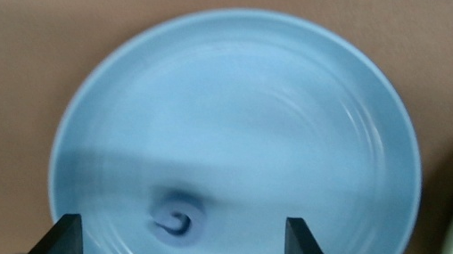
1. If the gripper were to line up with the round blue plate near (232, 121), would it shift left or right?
Right.
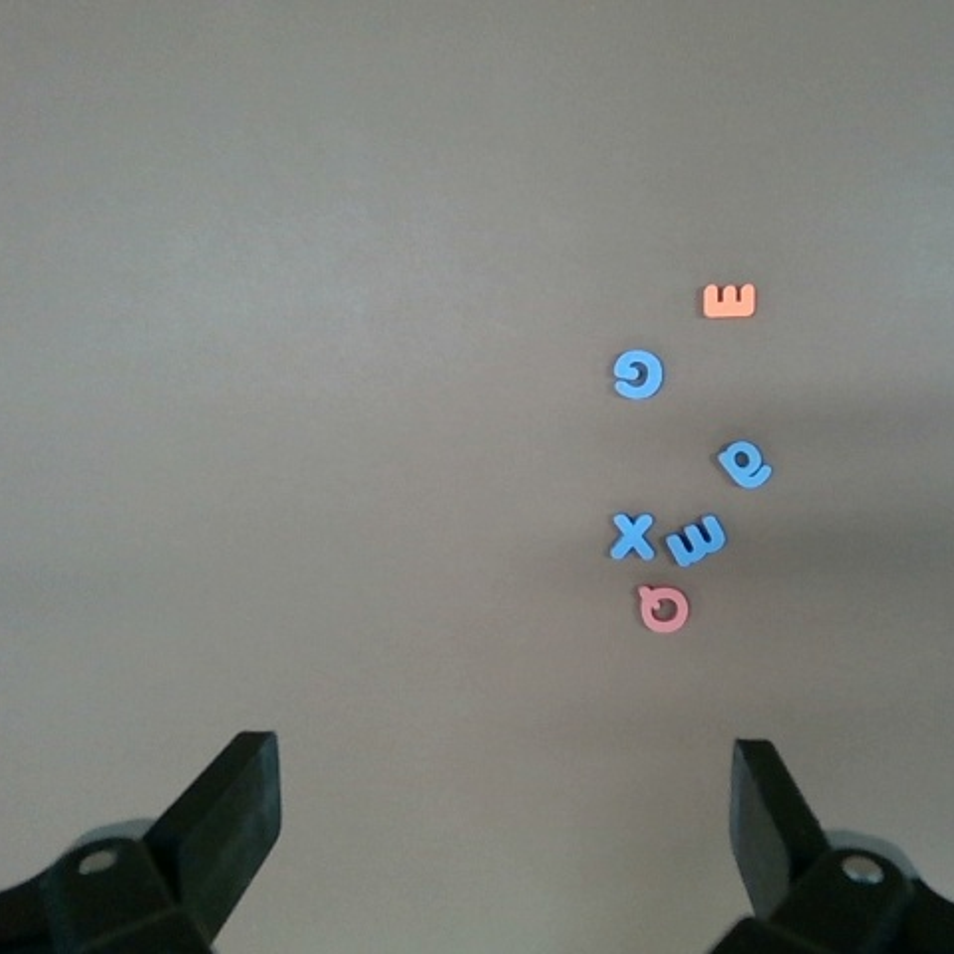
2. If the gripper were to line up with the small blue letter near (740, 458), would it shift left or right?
Right.
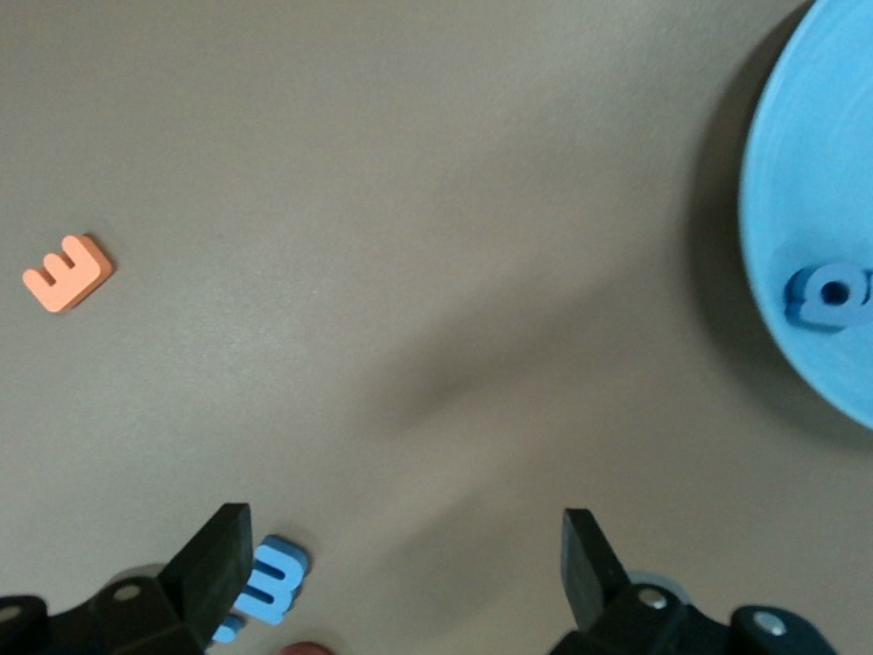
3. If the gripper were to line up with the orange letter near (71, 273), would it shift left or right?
Left.
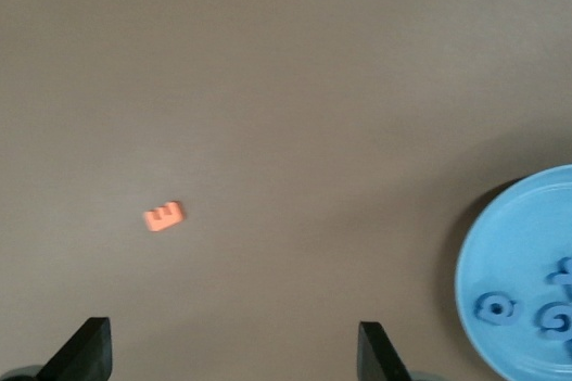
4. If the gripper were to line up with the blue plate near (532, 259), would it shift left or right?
Right.
